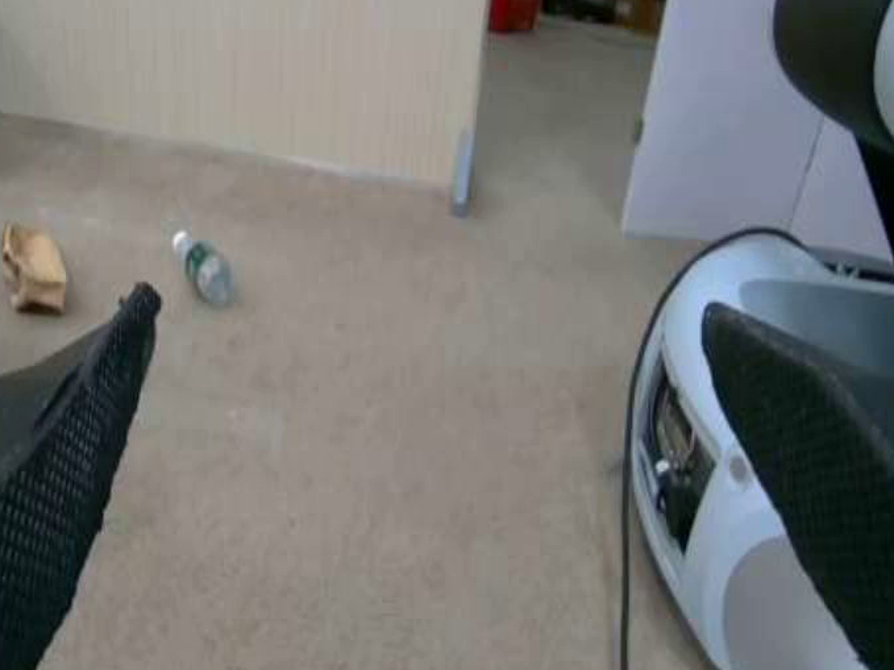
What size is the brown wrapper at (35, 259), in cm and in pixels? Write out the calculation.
Real span ≈ 12.9 cm
Endpoints: (35, 229), (35, 311)
Apparent span = 311 - 229 = 82 px
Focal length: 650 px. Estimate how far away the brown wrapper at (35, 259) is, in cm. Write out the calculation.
Depth = focal length * real span / apparent span = 650 * 12.9 / 82 = 102.3 cm
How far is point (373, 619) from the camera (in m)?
0.642
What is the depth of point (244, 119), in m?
1.559
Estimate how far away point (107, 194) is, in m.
1.320
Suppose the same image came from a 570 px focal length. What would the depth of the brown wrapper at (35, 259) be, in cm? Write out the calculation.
Depth = focal length * real span / apparent span = 570 * 12.9 / 82 = 89.7 cm
